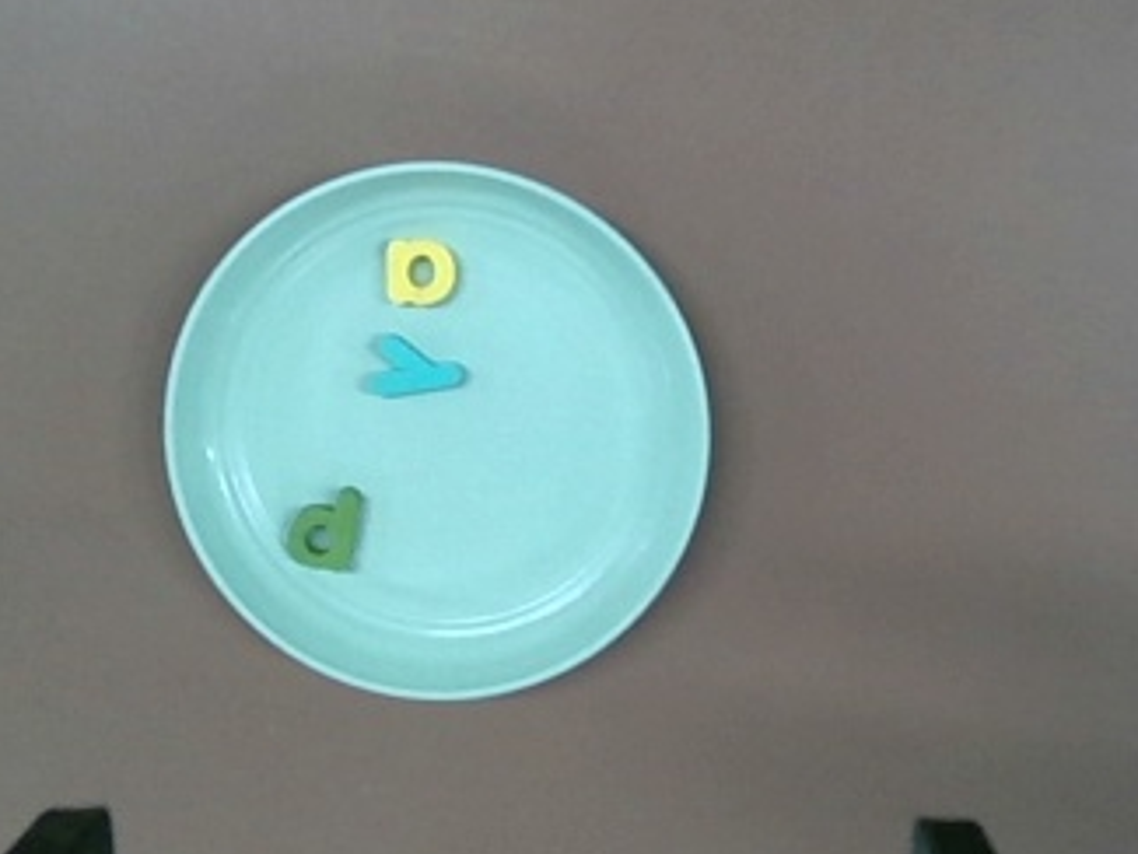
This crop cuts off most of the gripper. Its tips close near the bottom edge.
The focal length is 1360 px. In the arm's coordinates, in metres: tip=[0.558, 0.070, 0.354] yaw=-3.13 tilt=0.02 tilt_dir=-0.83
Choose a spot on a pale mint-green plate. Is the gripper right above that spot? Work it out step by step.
Pale mint-green plate: at (540, 488)
Where the gripper would land: (592, 422)
Offset right in the image: about -0.020 m
Offset up in the image: about -0.026 m
Image right, in the arm's axes = (cos(yaw), sin(yaw)) = (cos(-3.13), sin(-3.13)) = (-1.000, -0.012)
Image up, in the arm's axes = (-sin(yaw), cos(yaw)) = (0.012, -1.000)
Move = offset right * image right + offset up * image up = -0.020 * (-1.000, -0.012) + (-0.026) * (0.012, -1.000) = (0.020, 0.026) m
Goal = tip + move = (0.558, 0.070) + (0.020, 0.026) = (0.578, 0.096) m
Length of the move = sqrt(0.020^2 + 0.026^2) = 0.033 m
Lined up (within 0.02 m)? 0.033 >= 0.02, so no
